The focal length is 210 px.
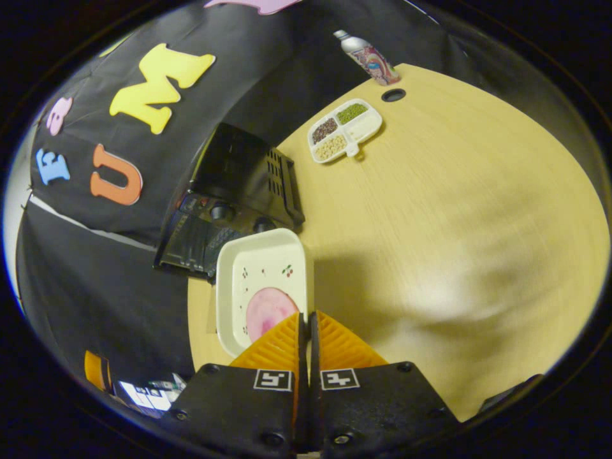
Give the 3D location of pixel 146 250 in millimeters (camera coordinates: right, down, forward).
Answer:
(-794, 114, 781)

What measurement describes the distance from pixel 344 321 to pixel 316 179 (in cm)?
26.6

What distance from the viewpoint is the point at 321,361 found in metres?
0.080

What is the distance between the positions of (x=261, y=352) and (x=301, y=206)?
0.981 ft

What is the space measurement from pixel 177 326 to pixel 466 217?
1264 mm

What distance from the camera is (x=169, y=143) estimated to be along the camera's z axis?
1.705ft

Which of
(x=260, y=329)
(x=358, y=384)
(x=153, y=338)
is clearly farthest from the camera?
(x=153, y=338)

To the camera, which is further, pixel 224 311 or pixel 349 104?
pixel 349 104

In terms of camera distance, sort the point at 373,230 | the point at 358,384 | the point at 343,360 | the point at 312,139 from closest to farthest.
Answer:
the point at 358,384 < the point at 343,360 < the point at 373,230 < the point at 312,139

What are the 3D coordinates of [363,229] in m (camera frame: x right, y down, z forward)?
(0.074, -0.001, 0.255)

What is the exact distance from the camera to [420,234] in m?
0.198

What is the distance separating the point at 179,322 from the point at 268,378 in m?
1.138

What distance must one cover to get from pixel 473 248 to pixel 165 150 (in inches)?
32.97

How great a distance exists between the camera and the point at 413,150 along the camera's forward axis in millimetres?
232

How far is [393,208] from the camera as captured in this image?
9.18 inches

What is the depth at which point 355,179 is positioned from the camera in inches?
11.49

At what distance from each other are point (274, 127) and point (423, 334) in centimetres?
66.0

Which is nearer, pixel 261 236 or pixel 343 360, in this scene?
pixel 343 360

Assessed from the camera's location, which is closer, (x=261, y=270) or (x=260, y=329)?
(x=260, y=329)

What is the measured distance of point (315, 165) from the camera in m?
0.372

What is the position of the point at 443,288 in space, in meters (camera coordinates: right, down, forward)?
(0.136, 0.065, 0.160)

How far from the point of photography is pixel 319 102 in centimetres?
48.7

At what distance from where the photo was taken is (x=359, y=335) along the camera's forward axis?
0.668 feet
